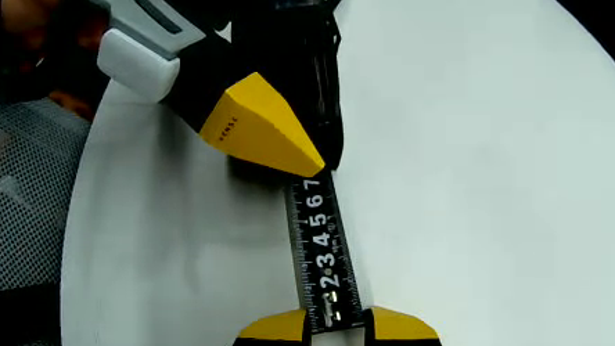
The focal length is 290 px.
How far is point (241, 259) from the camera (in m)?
0.14
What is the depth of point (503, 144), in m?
0.17
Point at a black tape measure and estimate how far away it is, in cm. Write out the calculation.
Pixel: (324, 269)
Opposite edges: (294, 259), (347, 247)
Apparent size = √((347 − 294)² + (259 − 247)²) = 54 px
Real size ≈ 2.2 cm
Distance from the camera = focal length × real size ÷ apparent size = 290 × 2.2 ÷ 54 = 11.8 cm
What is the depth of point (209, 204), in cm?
15.7
